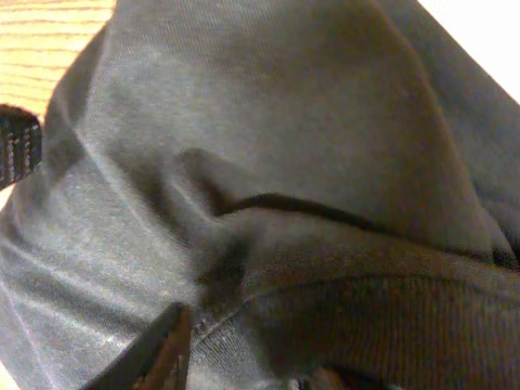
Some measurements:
If the hand keeps moving straight where it points, how far until the fingertips are level with the black garment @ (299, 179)?
Answer:
2.2 centimetres
Which direction and how far sideways to align the fingertips with the black garment?
Answer:
right: 1.8 centimetres
Where is the black garment vertically relative to where my hand is pointing, in the wrist camera image?
Answer:
up: 3.3 centimetres
